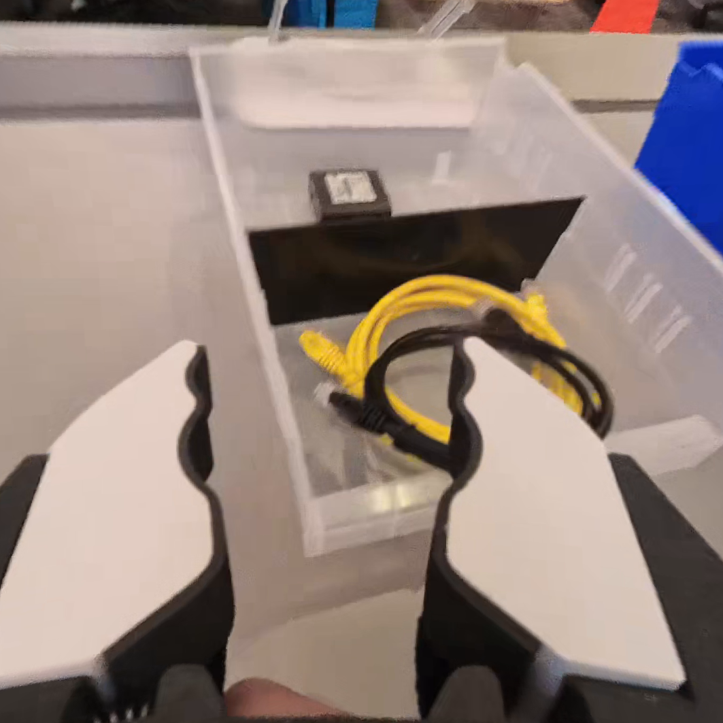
Tell me the distance from the viewpoint to pixel 696,186. Measure in cm. -> 42.5cm, roughly.
Can you tell how far pixel 471,568 is from the camera (cm)? -> I'd say 7.1cm.
Give the depth of pixel 207,276 relative to the camera. Measure in cm. -> I'd say 35.7cm.
I need the actual distance from pixel 207,276 to pixel 166,188, not the on-screen one. Measure in cm. -> 10.1cm or so.
Pixel 244,707 is how far from the camera (cm)? -> Depth: 20.1cm.
I want to know how far pixel 47,196 is from the camera. Measure in cm. -> Maybe 38.7cm.
Could you estimate how far pixel 166,188 is from the camera (cm)? -> About 41.0cm from the camera.
